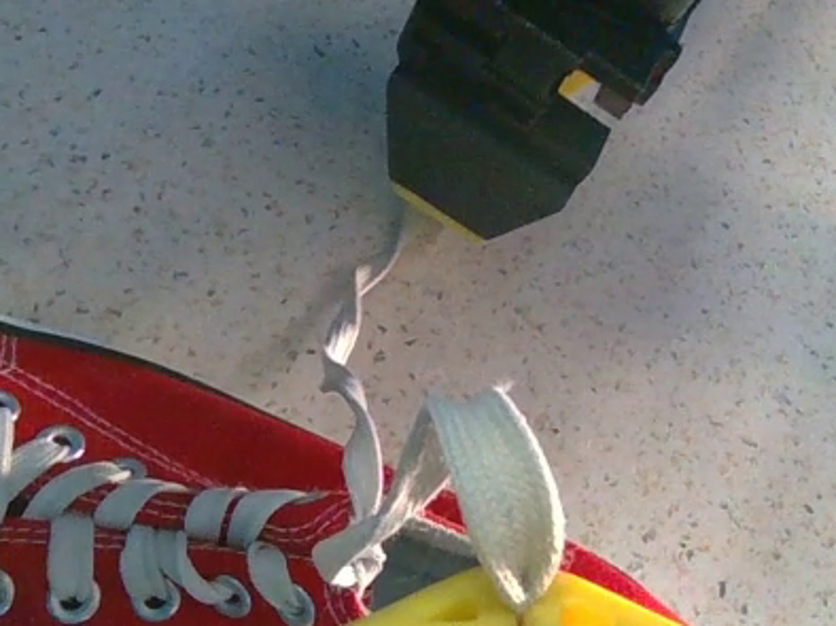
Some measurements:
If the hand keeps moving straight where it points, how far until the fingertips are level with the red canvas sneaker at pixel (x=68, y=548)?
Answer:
2.2 inches
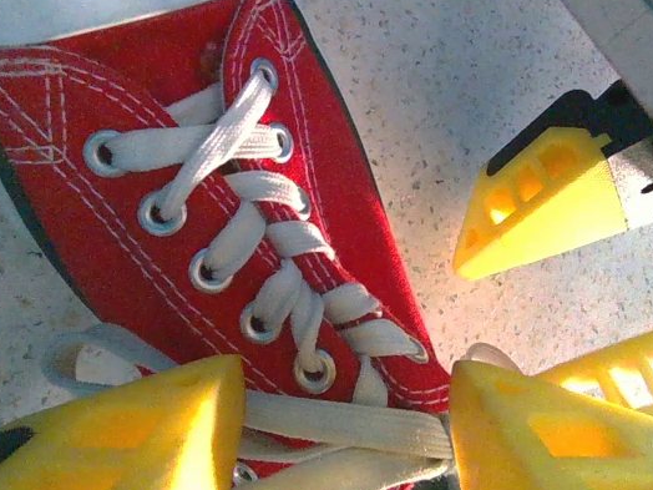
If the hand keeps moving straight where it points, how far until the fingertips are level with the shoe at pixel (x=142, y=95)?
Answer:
1.2 inches
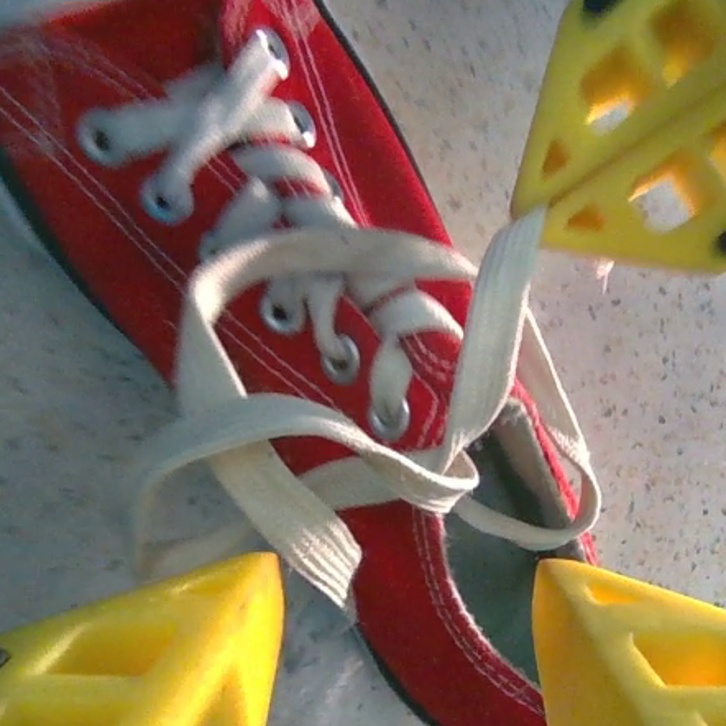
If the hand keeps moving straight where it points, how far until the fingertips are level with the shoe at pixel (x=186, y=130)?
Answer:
2.4 inches
